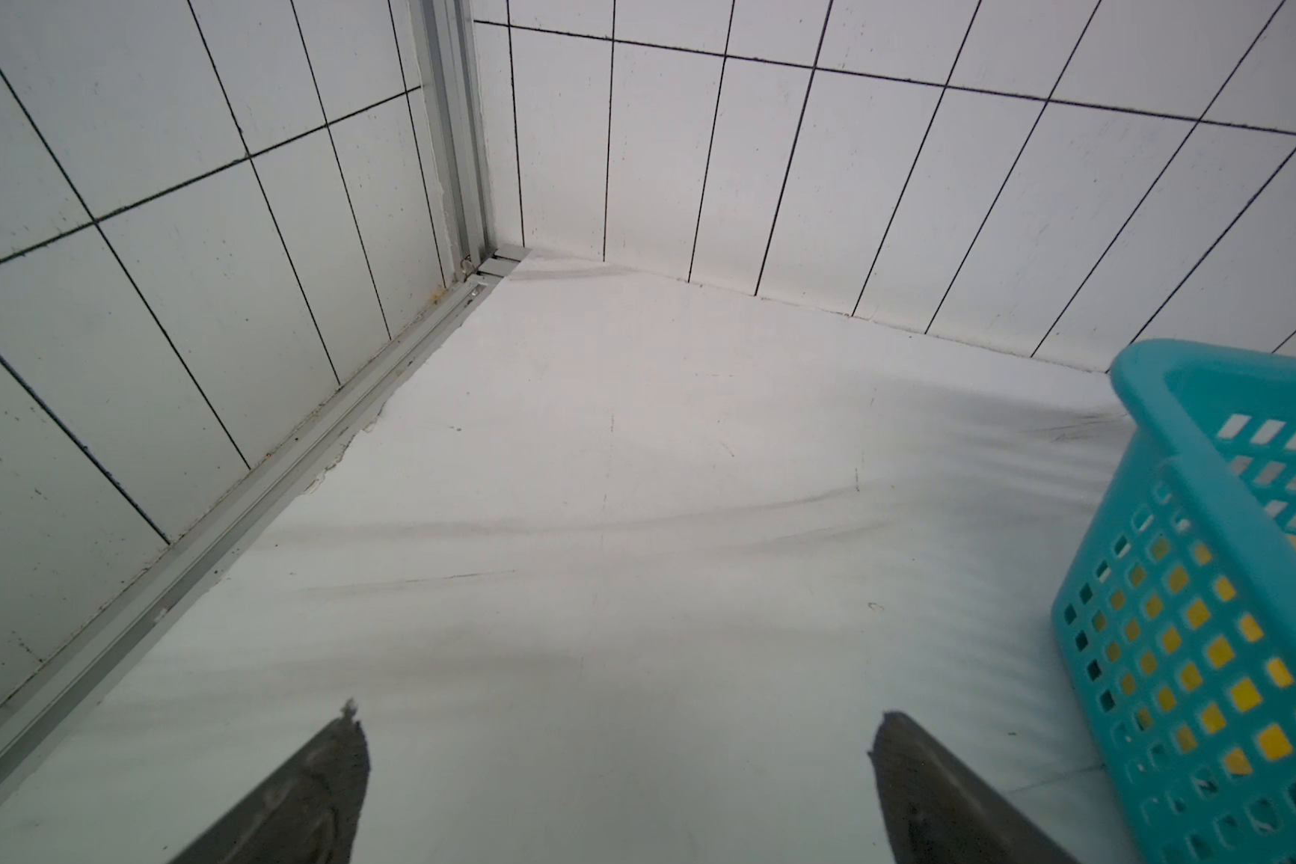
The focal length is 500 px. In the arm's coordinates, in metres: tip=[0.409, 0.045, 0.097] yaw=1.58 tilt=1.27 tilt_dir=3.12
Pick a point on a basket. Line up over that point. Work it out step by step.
Basket: pixel (1189, 389)
Going straight down, the gripper lands at: (584, 834)
Offset right in the image ≈ 0.191 m
Offset up in the image ≈ 0.097 m
Image right, in the arm's axes = (cos(yaw), sin(yaw)) = (cos(1.58), sin(1.58)) = (-0.009, 1.000)
Image up, in the arm's axes = (-sin(yaw), cos(yaw)) = (-1.000, -0.009)
Move = offset right · image right + offset up · image up = 0.191 · (-0.009, 1.000) + 0.097 · (-1.000, -0.009) = (-0.099, 0.190) m
New position = tip + move = (0.409, 0.045) + (-0.099, 0.190) = (0.310, 0.235) m
Distance to move = √((-0.099)² + 0.190²) = 0.214 m
Lined up to begin with (within 0.02 m)? 0.214 ≥ 0.02, so no
